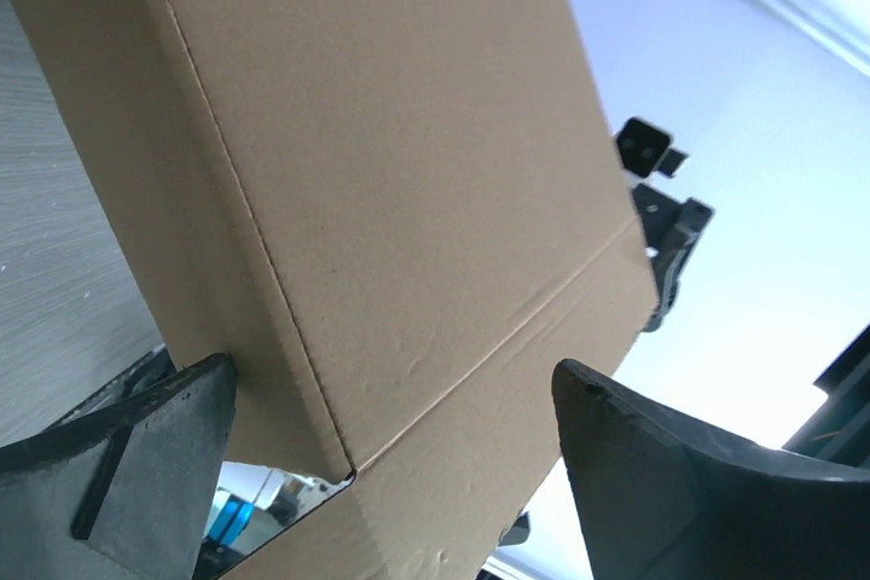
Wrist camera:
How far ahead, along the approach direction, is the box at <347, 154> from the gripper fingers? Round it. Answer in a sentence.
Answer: The forward distance from the fingertips along the tool axis to the box at <347, 154> is 0.04 m.
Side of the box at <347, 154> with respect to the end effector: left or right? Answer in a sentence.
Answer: With the gripper as reference, the box at <347, 154> sits to the left.
